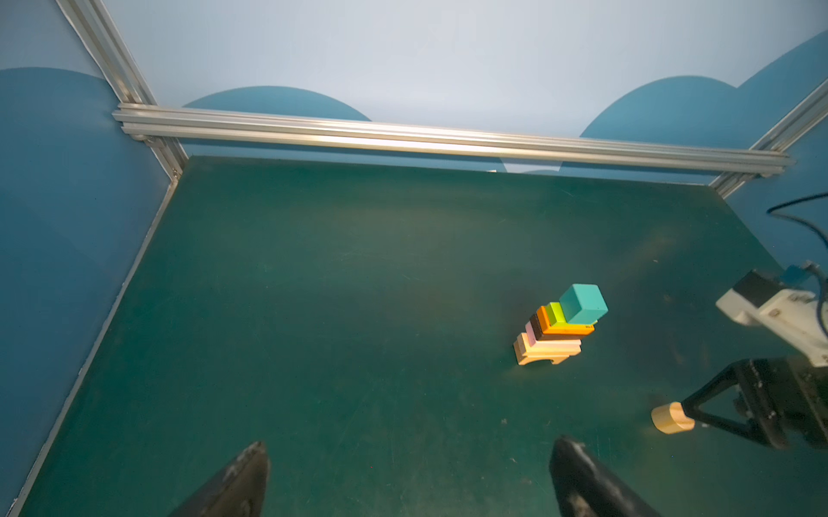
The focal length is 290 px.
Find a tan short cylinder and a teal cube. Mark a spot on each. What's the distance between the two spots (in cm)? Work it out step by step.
Tan short cylinder: pixel (671, 421), depth ≈ 35.6 cm
Teal cube: pixel (582, 300), depth ≈ 30.1 cm
Difference in the image plane ≈ 20.0 cm
Depth difference = 35.6 − 30.1 = 5.5 cm
Straight-line distance = √(difference in the image plane² + depth difference²) = √(20.0² + 5.5²) = 20.7 cm
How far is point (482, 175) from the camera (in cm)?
59.3
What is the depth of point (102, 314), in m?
0.37
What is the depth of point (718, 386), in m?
0.28
